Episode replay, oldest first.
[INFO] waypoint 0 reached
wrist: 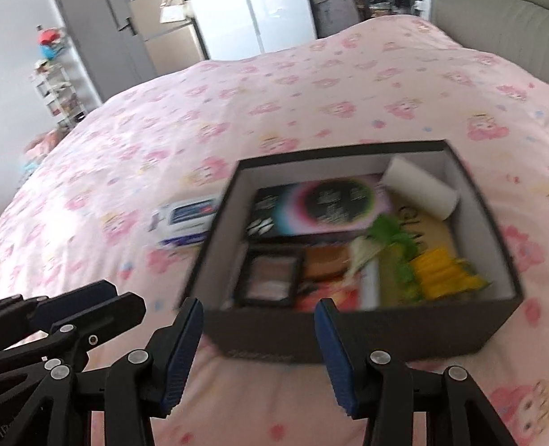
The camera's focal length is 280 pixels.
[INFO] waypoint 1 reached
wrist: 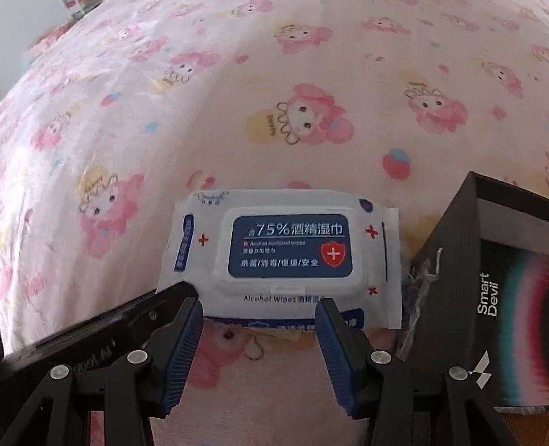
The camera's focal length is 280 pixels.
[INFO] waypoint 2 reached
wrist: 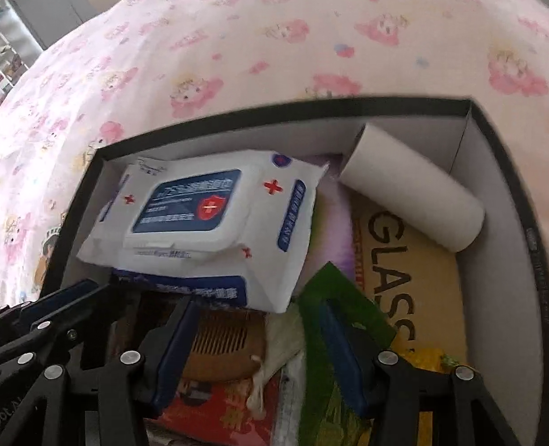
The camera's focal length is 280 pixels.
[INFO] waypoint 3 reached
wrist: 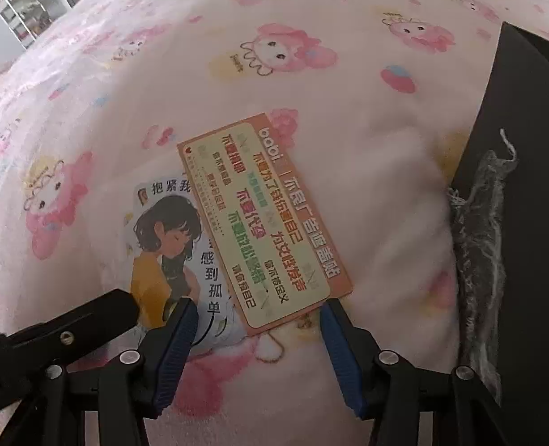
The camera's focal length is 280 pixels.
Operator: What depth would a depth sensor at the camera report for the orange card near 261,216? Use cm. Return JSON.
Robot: {"estimate_cm": 12.9}
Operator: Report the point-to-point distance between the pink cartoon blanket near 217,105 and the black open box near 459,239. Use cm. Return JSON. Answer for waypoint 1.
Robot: {"estimate_cm": 25.2}
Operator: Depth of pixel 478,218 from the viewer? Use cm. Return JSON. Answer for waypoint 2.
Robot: {"estimate_cm": 14.4}
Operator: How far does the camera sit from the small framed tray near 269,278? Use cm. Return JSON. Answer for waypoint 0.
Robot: {"estimate_cm": 30.1}
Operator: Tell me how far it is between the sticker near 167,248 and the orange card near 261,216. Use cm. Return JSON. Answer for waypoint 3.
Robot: {"estimate_cm": 4.9}
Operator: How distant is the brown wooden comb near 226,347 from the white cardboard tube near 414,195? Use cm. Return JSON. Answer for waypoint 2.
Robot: {"estimate_cm": 15.4}
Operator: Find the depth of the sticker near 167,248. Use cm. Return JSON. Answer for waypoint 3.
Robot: {"estimate_cm": 12.7}
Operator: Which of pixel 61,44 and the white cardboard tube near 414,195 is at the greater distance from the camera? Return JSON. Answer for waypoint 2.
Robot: {"estimate": "pixel 61,44"}
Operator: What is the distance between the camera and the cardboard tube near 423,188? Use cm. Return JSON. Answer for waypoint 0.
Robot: {"estimate_cm": 30.4}
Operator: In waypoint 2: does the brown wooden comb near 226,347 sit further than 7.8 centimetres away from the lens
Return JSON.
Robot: {"estimate": true}
